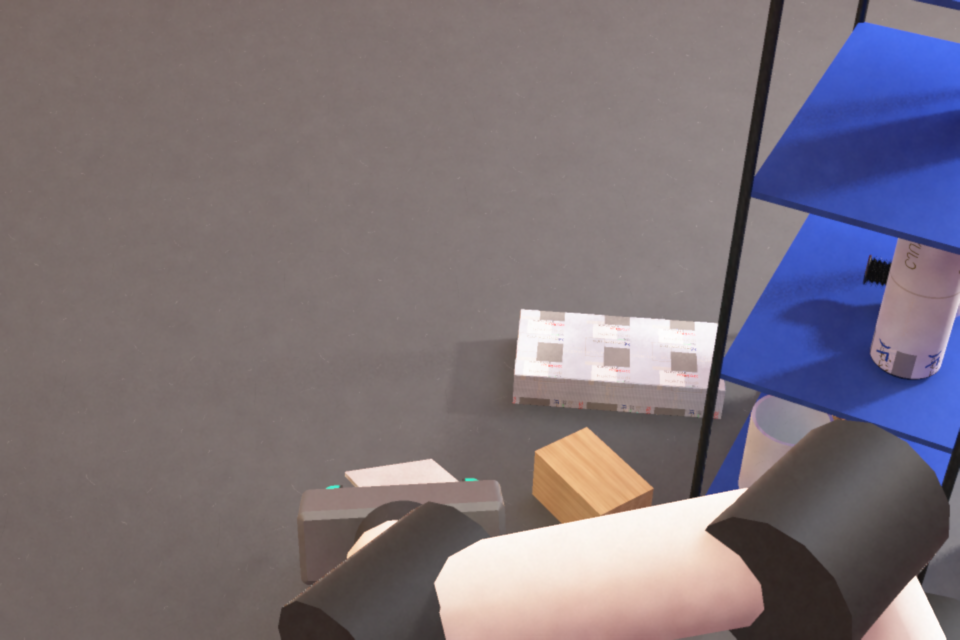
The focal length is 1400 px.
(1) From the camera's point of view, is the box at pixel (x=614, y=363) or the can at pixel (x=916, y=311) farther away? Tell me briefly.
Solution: The box sits farther back.
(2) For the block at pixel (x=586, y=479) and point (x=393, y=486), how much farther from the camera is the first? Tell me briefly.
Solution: Estimated 15.0 cm.
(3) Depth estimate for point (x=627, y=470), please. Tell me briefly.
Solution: Roughly 114.3 cm from the viewpoint.
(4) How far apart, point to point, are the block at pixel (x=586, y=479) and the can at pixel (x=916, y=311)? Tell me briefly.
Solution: ~29.2 cm
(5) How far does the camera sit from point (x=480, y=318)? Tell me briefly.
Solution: Around 137.9 cm.
